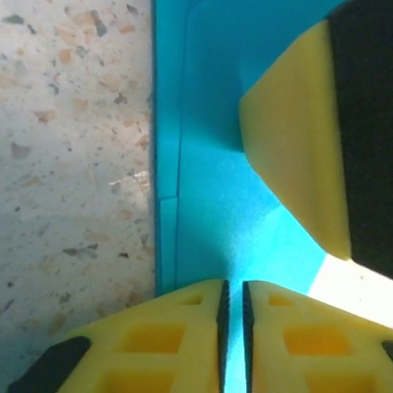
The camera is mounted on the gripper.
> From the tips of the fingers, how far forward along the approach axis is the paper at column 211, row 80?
about 0.8 in
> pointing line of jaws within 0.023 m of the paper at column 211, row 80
no
